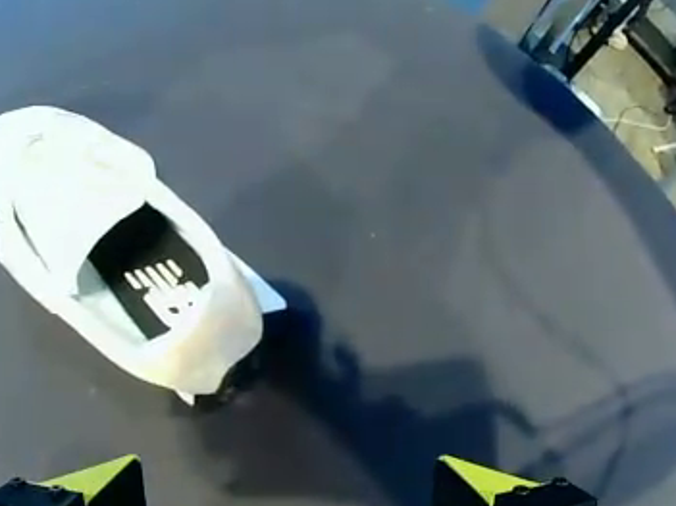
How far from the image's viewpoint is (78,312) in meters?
0.175

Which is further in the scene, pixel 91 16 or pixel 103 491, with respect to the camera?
pixel 91 16

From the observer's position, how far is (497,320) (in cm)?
28.5

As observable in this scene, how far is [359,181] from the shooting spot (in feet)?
0.986

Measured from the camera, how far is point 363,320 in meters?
0.274

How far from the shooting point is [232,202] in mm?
286

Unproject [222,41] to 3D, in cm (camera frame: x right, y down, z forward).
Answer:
(-9.8, -19.7, 32.6)

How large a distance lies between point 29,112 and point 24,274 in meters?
0.124

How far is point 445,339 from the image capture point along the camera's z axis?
0.277 m

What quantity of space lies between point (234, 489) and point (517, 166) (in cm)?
33.6

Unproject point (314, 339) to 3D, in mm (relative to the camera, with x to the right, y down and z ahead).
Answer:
(-15, 58, 268)

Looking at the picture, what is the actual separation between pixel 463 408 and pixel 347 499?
0.339ft

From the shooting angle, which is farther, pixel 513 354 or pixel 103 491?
pixel 513 354

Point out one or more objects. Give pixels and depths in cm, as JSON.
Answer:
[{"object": "insole", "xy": [151, 278], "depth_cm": 22.8}]

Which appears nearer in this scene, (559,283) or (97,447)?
(97,447)

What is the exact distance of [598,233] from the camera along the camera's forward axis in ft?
1.041

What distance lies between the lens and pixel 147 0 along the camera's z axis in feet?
1.104

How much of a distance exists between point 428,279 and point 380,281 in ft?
0.117
